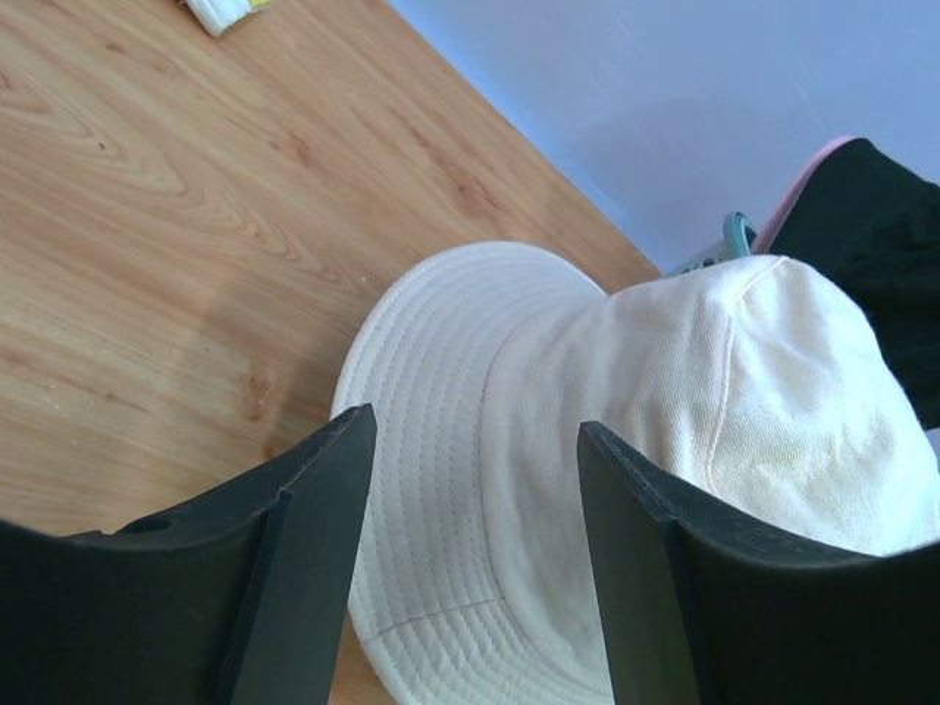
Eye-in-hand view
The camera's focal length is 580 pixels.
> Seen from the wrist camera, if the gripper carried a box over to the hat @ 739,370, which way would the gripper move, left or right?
right
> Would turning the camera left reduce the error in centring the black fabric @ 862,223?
no
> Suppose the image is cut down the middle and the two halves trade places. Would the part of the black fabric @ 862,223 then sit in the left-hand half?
yes
